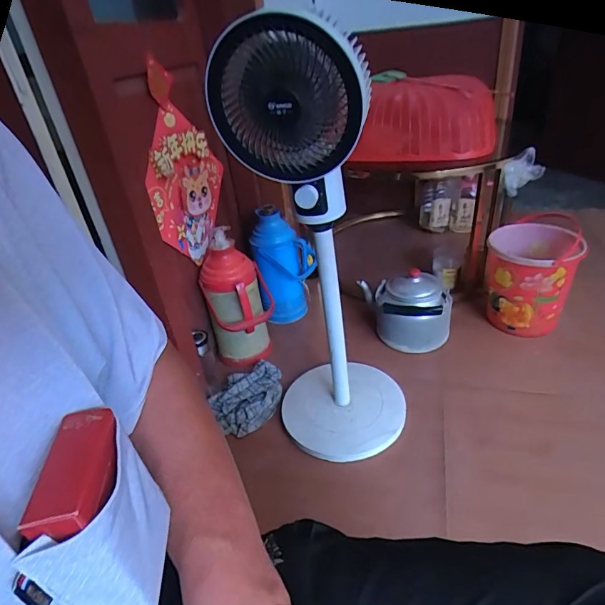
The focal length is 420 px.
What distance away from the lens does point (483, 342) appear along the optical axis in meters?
1.22

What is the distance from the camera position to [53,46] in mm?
624

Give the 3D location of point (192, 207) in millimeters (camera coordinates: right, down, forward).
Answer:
(-279, -241, 1073)

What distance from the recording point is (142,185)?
0.81m

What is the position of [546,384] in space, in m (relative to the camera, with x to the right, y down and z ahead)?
(0.616, 0.206, 1.058)

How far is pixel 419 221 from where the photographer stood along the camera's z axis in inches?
72.42

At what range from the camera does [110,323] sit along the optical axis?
285mm

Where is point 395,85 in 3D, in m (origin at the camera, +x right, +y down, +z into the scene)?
(0.267, -0.621, 1.199)

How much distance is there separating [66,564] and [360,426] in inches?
33.80

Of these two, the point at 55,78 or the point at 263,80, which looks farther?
the point at 55,78

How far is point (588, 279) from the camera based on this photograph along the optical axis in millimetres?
1312

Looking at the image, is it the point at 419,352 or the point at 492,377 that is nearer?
the point at 492,377

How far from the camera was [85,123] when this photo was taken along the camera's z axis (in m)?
0.69

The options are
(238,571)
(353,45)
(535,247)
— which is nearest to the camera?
(238,571)

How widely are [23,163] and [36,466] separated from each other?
6.14 inches

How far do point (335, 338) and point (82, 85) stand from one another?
0.65 m

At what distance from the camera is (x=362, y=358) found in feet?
3.82

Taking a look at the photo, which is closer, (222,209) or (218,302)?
(218,302)

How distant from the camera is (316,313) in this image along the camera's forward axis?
140.5 centimetres

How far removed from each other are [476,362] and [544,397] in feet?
0.60

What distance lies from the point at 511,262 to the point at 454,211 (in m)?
0.69

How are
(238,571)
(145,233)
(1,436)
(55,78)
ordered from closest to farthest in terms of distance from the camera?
(1,436), (238,571), (55,78), (145,233)

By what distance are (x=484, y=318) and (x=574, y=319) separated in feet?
0.81
